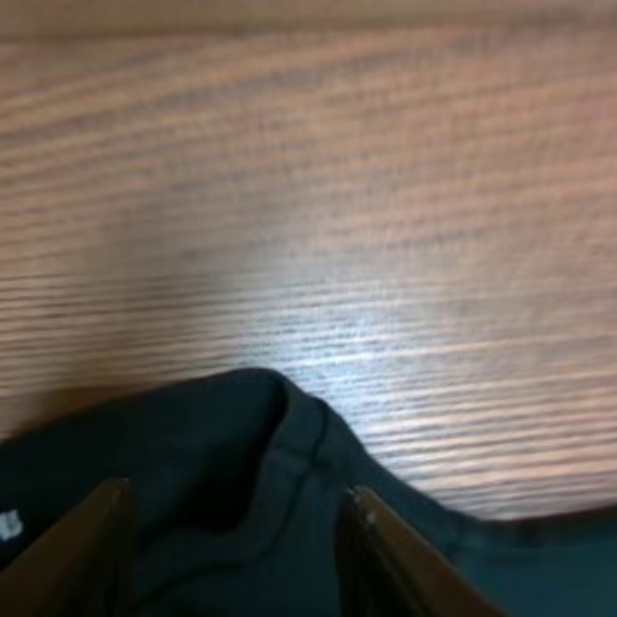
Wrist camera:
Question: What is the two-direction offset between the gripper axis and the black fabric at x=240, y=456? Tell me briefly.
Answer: You'd move 1 mm right and 47 mm down.

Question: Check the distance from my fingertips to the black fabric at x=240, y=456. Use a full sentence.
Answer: The distance from the fingertips to the black fabric at x=240, y=456 is 82 mm.

